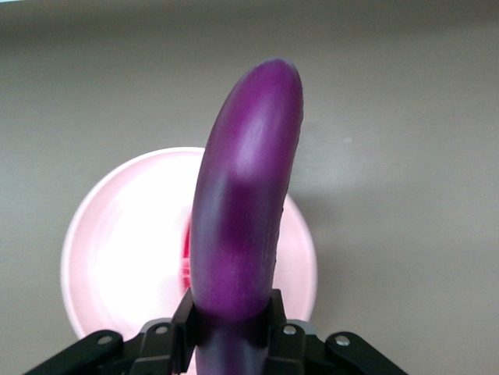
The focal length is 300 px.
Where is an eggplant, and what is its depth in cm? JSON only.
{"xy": [245, 171], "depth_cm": 9.9}
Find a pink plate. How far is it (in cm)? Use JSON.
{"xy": [125, 269], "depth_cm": 26.0}
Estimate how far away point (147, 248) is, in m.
0.260
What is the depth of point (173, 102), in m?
0.265
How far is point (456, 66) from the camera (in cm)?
25.4
